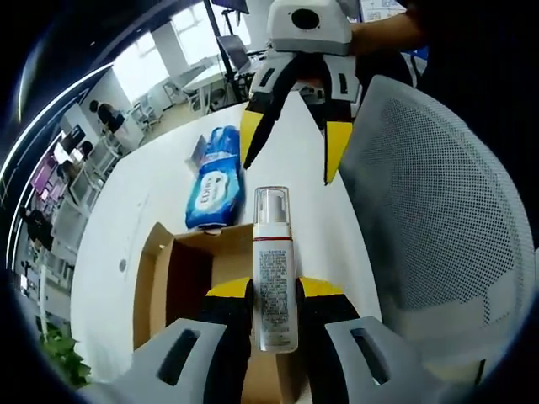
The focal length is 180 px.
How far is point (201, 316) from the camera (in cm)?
6.2
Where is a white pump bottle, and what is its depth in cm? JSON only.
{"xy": [273, 268], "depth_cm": 10.5}
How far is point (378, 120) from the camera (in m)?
0.24
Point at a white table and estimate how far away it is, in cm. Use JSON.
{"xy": [143, 194], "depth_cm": 49.0}
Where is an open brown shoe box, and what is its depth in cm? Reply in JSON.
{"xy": [173, 282], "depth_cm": 20.9}
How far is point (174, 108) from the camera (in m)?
3.72
